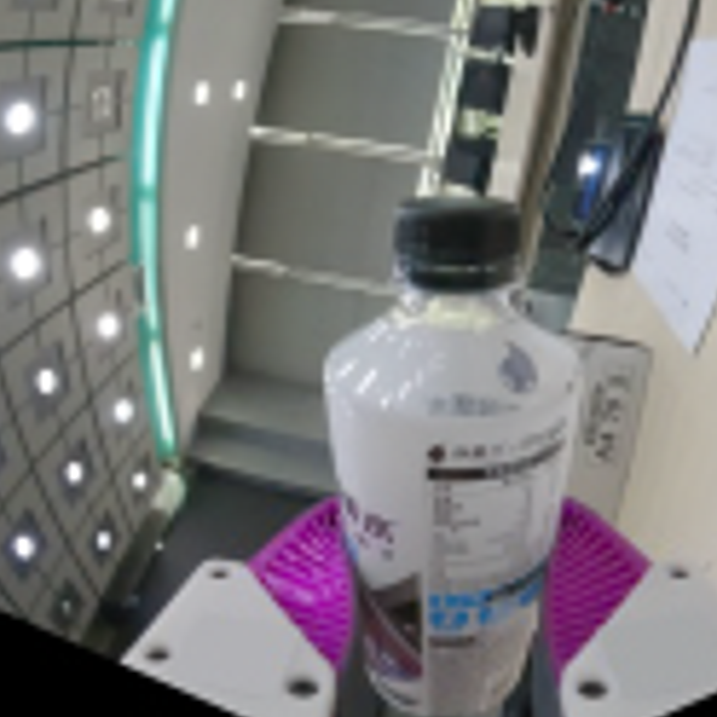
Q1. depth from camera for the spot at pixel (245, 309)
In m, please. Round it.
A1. 5.5

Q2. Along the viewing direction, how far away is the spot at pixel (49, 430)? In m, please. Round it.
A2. 2.6

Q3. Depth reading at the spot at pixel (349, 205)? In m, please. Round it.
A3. 5.0

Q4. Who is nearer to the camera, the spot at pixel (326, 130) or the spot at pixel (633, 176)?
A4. spot at pixel (633, 176)

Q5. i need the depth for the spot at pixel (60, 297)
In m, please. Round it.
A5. 2.6

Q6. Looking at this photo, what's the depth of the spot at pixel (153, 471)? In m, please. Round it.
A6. 4.3

